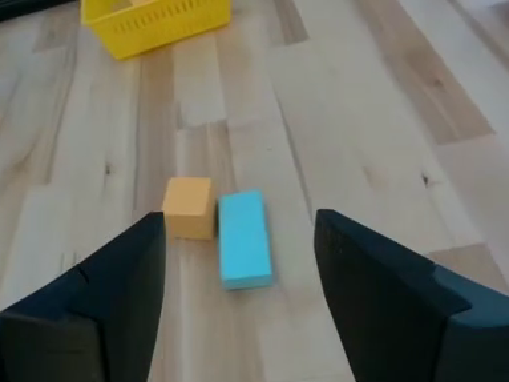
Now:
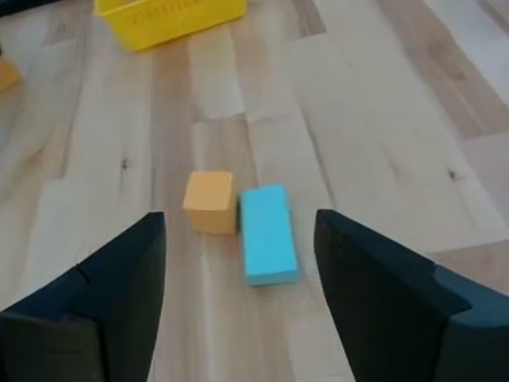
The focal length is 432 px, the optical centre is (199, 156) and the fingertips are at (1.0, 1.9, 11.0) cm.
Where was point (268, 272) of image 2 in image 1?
[243, 276]
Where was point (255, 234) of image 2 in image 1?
[232, 239]
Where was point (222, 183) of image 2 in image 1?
[201, 188]
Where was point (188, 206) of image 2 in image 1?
[167, 212]
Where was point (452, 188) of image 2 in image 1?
[425, 193]
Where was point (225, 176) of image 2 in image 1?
[204, 182]
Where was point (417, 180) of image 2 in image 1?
[392, 185]
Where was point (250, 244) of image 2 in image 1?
[226, 249]
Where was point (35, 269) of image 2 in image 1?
[16, 275]
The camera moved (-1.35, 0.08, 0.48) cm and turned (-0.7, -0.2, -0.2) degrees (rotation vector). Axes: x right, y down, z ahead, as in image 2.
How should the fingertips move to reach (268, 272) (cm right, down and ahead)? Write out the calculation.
Match in image 1: (243, 276)
Lens distortion: small
Corrected for the turn = (243, 276) rotated by (0.7, 0.2, 0.2) degrees = (244, 271)
Shift in x = 244 - 268 = -24 px
Pixels from centre = 244 - 199 = 45 px
Depth = (focal length × move right - pixels from centre × move ahead) / shift = (432 × (-1.35) - 45 × 0.48) / (-24) = (-583.2 - 21.6) / (-24) = -604.8 / (-24) = 25.2 cm
Right of the camera = (x - centre x) × depth / focal length = (268 - 199) × 25.2 / 432 = 4.0 cm
Down from the camera = (y - centre y) × depth / focal length = (272 - 156) × 25.2 / 432 = 6.8 cm
Offset = (right, down, depth) - fingertips = (4.0, 6.8, 25.2) - (1.0, 1.9, 11.0) = (3.0, 4.9, 14.2) cm
Would closing now pinch that exact spot? no
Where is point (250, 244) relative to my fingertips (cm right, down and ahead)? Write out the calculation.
Match in image 1: (226, 249)
Lens distortion: small
Corrected for the turn = (226, 249) rotated by (0.7, 0.2, 0.2) degrees = (227, 244)
Shift in x = 227 - 250 = -23 px
Pixels from centre = 227 - 199 = 28 px
Depth = (focal length × move right - pixels from centre × move ahead) / shift = (432 × (-1.35) - 28 × 0.48) / (-23) = (-583.2 - 13.44) / (-23) = -596.64 / (-23) = 25.9 cm
Right of the camera = (x - centre x) × depth / focal length = (250 - 199) × 25.9 / 432 = 3.1 cm
Down from the camera = (y - centre y) × depth / focal length = (244 - 156) × 25.9 / 432 = 5.3 cm
Offset = (right, down, depth) - fingertips = (3.1, 5.3, 25.9) - (1.0, 1.9, 11.0) = (2.1, 3.4, 14.9) cm
Would closing now pinch that exact spot? no
